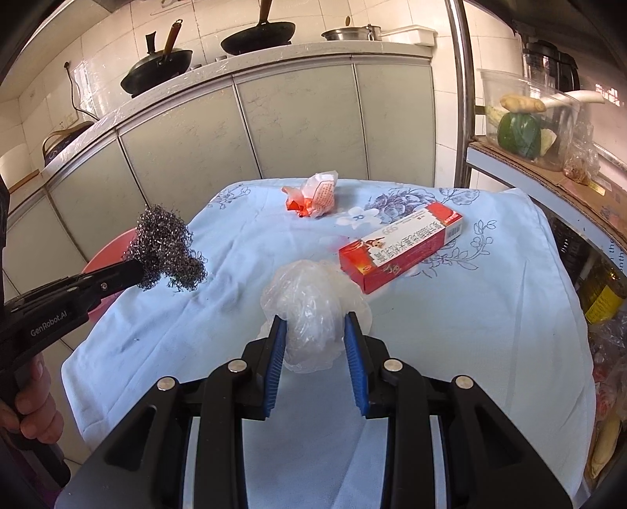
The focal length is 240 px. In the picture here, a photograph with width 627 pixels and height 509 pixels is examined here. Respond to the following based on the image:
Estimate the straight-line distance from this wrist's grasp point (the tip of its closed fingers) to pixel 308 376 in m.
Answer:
0.05

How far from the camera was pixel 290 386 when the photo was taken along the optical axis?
0.496 ft

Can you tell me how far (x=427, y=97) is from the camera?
74.5 cm

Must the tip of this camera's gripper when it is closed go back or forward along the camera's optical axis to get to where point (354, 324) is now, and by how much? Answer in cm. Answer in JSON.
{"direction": "back", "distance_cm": 2.6}

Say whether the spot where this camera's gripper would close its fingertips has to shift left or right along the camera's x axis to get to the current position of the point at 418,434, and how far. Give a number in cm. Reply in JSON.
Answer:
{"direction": "right", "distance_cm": 2.5}

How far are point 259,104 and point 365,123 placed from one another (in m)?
0.38

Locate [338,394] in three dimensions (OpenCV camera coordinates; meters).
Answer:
(0.016, 0.090, 0.141)

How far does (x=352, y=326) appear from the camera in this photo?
0.336 ft

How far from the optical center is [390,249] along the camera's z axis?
0.658 ft

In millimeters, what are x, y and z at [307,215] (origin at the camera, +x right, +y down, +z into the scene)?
(-9, -53, 292)

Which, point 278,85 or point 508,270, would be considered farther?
point 278,85

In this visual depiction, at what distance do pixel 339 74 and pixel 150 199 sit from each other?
73.6 cm

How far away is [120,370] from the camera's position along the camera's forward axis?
0.547 ft

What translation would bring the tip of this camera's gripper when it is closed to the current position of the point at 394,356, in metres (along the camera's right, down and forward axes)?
(0.056, 0.032, 0.025)

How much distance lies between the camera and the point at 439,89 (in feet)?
2.30

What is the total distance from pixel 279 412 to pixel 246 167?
72.2 centimetres

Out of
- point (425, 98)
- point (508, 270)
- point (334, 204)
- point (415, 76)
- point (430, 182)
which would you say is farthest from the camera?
point (430, 182)

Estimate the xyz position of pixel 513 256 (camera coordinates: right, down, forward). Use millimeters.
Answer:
(205, -2, 186)

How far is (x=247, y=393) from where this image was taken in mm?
67

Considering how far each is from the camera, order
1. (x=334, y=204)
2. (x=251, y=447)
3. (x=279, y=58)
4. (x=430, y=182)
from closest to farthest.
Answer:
1. (x=251, y=447)
2. (x=334, y=204)
3. (x=279, y=58)
4. (x=430, y=182)

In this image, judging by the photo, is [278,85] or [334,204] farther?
[278,85]

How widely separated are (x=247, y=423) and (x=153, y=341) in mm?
135

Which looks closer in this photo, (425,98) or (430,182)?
(425,98)

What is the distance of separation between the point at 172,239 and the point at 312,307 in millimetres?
114

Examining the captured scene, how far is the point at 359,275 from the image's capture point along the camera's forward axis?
193mm

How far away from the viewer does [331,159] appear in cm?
79.6

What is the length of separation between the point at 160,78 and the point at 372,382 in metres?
1.04
